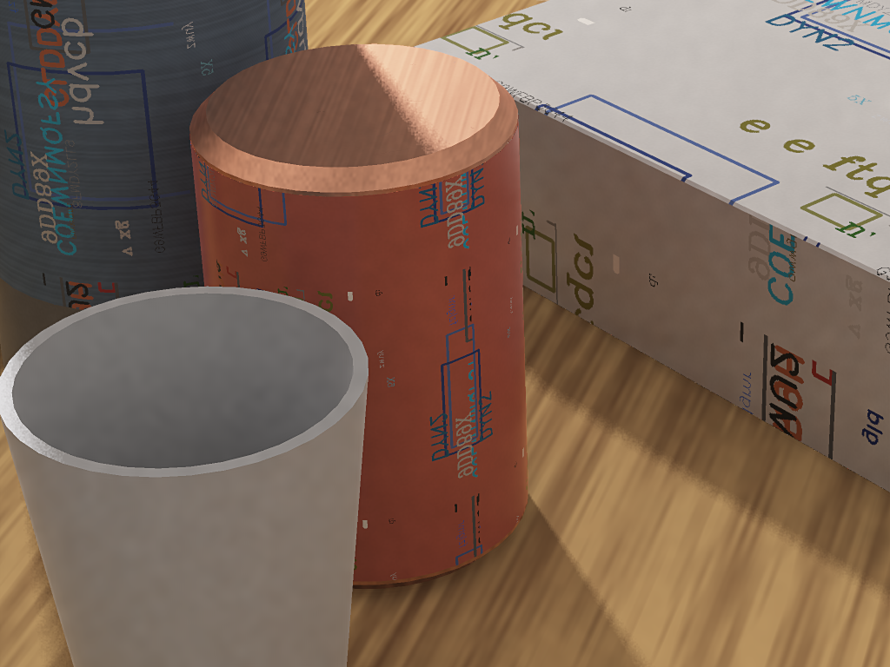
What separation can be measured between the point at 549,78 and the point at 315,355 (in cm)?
20.2

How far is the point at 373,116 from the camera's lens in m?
0.558

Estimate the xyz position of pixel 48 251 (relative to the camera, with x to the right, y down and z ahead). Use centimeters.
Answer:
(-9.9, -2.0, 62.6)

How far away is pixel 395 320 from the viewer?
551mm

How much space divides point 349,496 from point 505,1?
0.432 m

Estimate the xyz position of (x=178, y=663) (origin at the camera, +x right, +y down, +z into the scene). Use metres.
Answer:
(-0.052, 0.065, 0.493)

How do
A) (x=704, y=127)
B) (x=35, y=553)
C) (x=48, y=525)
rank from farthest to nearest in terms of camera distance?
(x=704, y=127)
(x=35, y=553)
(x=48, y=525)

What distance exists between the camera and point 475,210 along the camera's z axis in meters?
0.550

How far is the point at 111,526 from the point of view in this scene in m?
0.474

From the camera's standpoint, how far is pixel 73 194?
0.615m

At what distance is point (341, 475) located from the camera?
48.9 cm

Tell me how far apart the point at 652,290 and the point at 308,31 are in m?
0.257

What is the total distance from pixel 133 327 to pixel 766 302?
0.179m

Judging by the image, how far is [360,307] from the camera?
548mm

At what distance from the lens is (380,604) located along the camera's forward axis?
1.921 ft

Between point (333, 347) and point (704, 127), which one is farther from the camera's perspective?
point (704, 127)

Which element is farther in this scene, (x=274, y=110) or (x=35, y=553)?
(x=35, y=553)
